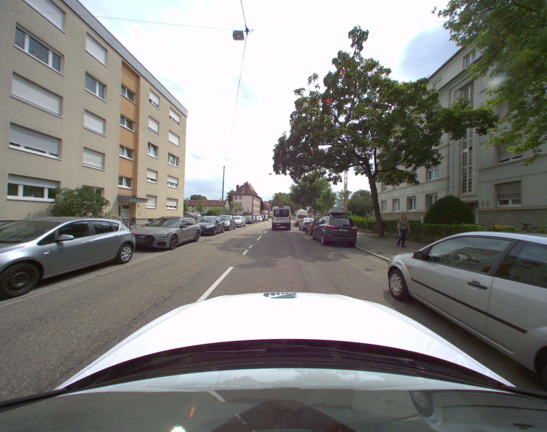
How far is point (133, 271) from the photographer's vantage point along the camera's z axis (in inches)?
221

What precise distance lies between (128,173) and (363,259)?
71.1ft

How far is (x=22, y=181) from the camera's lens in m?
11.7

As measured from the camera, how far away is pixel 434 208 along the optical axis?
1332cm

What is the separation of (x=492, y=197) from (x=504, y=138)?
13.6 meters

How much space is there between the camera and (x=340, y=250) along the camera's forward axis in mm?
9713

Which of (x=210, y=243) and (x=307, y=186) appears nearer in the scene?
(x=210, y=243)

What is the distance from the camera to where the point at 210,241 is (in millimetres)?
12710

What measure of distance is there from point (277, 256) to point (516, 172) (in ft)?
56.5

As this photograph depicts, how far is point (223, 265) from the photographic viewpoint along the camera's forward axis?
6343 mm

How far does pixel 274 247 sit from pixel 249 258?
268cm

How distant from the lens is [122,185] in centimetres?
1893

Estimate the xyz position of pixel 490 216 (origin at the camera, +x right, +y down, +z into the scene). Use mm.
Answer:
(15624, 124, 15015)

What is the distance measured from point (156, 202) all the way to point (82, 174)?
839 centimetres

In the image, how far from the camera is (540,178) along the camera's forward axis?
12162 millimetres

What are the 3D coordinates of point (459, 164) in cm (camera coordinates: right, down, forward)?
(1599, -435, 1799)

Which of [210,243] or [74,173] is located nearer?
[210,243]

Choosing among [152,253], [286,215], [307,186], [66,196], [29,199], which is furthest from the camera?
[307,186]

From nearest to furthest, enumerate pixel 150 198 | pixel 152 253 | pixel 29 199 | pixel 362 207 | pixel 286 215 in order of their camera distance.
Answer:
pixel 152 253
pixel 29 199
pixel 286 215
pixel 150 198
pixel 362 207

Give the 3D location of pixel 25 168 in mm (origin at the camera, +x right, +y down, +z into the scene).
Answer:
(-14410, -2599, 11688)

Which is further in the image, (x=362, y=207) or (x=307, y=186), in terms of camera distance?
(x=362, y=207)

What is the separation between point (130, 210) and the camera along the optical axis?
1999cm

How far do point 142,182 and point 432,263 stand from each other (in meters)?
24.3
